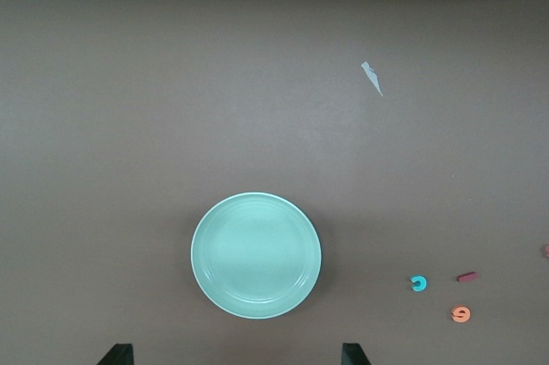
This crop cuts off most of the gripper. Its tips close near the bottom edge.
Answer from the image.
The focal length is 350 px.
The straight-line distance between the gripper tips and the green plate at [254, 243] is 386 mm.
